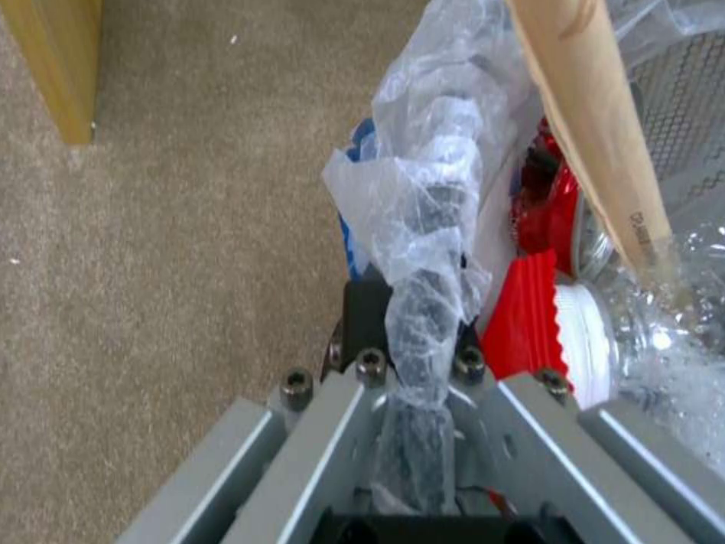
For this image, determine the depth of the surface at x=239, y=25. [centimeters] 52.3 centimeters, roughly.
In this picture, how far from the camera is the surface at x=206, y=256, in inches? 16.1 inches or so.
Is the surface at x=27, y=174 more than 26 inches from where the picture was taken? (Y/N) N
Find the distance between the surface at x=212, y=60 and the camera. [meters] 0.491 meters, roughly.
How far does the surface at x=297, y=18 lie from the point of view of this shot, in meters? Roughly 0.557 meters from the viewpoint.
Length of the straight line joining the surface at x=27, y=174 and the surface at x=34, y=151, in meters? Around 0.023 meters, point to point.
